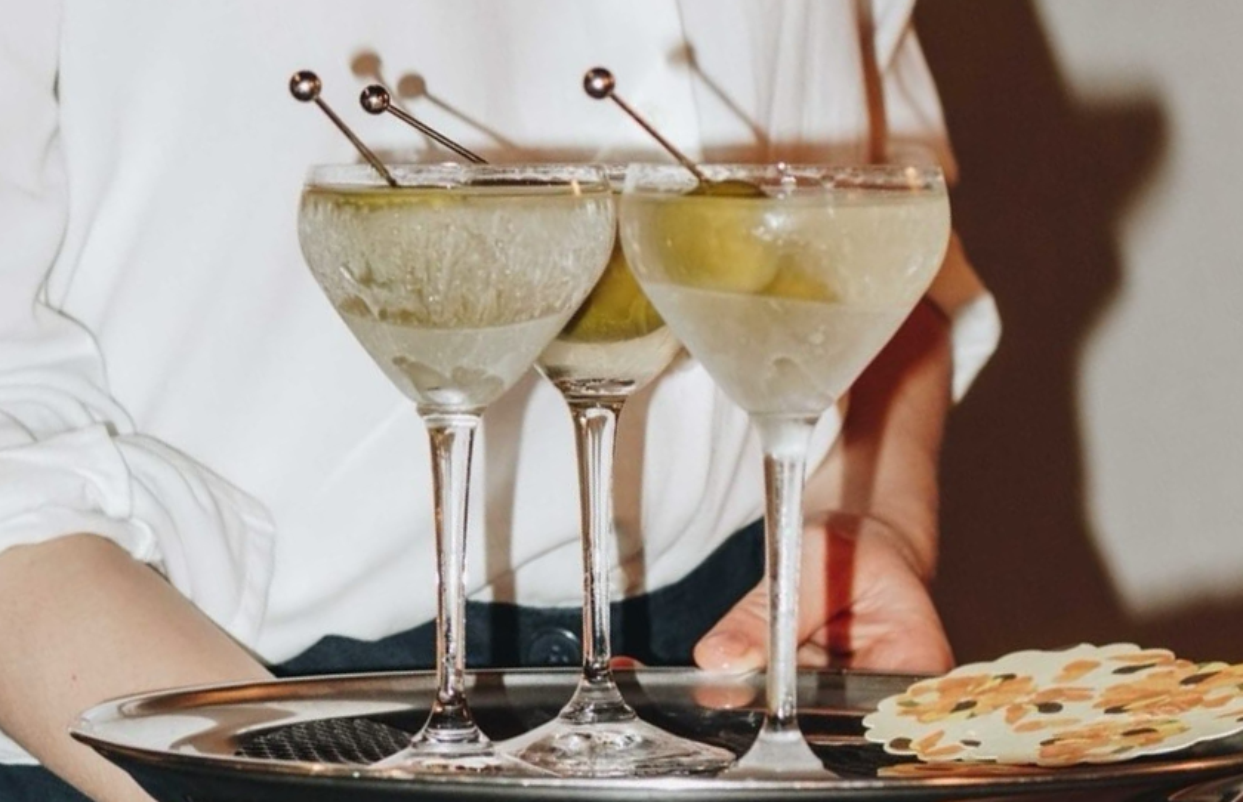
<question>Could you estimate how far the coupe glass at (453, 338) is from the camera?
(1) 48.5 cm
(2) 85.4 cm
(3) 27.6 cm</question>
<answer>2</answer>
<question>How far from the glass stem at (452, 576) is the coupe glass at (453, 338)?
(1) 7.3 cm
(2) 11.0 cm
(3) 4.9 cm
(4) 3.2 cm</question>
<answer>1</answer>
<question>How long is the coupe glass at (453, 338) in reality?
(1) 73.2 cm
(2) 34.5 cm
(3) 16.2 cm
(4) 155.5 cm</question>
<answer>3</answer>
